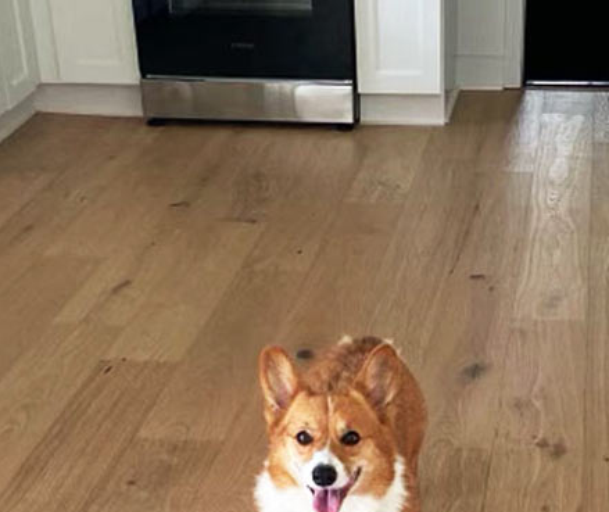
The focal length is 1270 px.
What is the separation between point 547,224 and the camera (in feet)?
11.8

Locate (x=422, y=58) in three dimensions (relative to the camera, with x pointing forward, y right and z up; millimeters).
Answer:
(4370, 407, 674)

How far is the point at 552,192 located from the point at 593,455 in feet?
4.99

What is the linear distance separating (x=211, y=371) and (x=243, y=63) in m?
1.85

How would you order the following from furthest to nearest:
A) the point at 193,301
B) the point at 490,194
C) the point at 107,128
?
the point at 107,128, the point at 490,194, the point at 193,301

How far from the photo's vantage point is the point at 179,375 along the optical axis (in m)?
2.83

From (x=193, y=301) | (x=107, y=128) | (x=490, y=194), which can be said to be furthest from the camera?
(x=107, y=128)

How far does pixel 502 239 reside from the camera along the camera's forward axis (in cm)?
351

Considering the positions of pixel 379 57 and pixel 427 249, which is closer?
pixel 427 249

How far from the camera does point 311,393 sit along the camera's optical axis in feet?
5.93

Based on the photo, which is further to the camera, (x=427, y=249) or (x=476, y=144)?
(x=476, y=144)

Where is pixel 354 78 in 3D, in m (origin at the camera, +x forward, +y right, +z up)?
(4.42, 0.18, 0.61)

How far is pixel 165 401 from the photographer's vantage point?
8.95 ft

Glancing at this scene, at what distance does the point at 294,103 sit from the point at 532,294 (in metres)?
1.57

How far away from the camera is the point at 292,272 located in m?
3.33

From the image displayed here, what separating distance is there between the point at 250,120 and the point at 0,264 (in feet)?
4.35

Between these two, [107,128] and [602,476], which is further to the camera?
[107,128]

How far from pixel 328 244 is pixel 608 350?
931 millimetres

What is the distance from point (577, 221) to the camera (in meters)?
3.60

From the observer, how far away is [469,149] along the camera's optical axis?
426 centimetres

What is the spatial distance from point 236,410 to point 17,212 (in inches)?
55.5

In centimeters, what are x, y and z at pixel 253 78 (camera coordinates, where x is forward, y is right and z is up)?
(445, -17, 61)

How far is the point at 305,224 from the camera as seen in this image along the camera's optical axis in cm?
365
